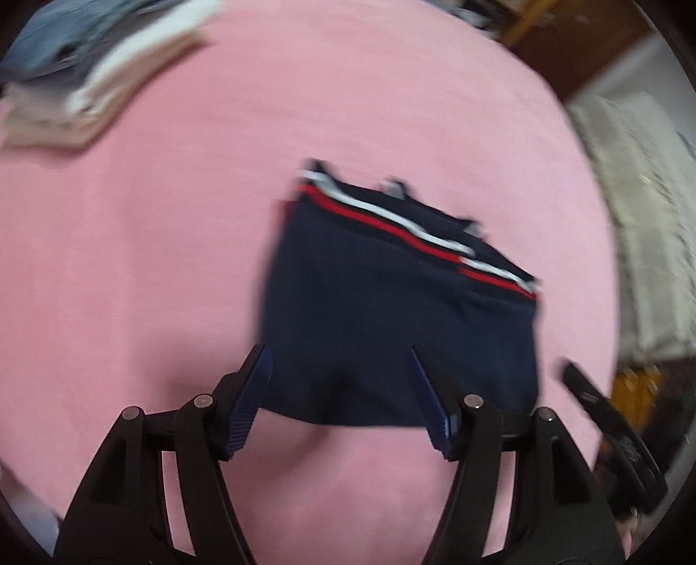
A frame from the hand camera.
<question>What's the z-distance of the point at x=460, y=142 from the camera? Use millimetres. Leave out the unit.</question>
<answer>350</answer>
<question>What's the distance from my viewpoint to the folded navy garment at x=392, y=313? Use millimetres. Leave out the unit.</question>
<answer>240</answer>
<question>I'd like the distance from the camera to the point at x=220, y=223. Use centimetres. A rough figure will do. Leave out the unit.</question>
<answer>21</answer>
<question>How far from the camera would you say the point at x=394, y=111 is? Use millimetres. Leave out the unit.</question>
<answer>319</answer>
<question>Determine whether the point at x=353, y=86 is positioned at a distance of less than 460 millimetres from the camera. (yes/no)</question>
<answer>Yes</answer>
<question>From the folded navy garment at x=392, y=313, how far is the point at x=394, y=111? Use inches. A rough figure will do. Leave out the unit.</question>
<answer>11</answer>
